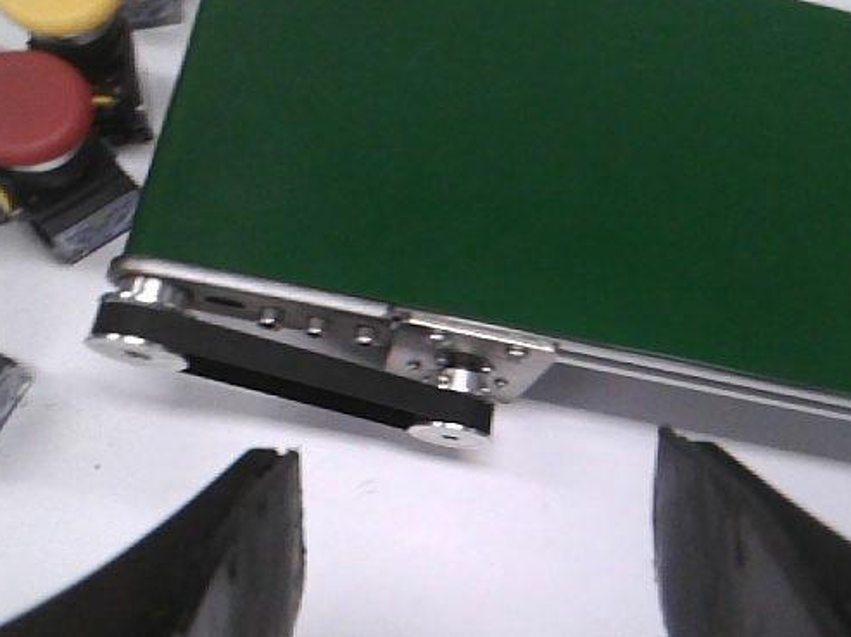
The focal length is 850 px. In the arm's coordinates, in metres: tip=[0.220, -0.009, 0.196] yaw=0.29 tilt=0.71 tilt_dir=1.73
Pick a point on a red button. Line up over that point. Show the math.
Red button: at (21, 104)
Where the gripper would land: (397, 585)
Offset right in the image ≈ -0.118 m
Offset up in the image ≈ 0.128 m
Image right, in the arm's axes = (cos(yaw), sin(yaw)) = (cos(0.29), sin(0.29)) = (0.958, 0.286)
Image up, in the arm's axes = (-sin(yaw), cos(yaw)) = (-0.286, 0.958)
Move = offset right * image right + offset up * image up = -0.118 * (0.958, 0.286) + 0.128 * (-0.286, 0.958) = (-0.150, 0.089) m
Goal = tip + move = (0.220, -0.009) + (-0.150, 0.089) = (0.070, 0.080) m
Distance to move = sqrt((-0.150)^2 + 0.089^2) = 0.174 m
Lined up before the move (within 0.02 m)? 0.174 >= 0.02, so no
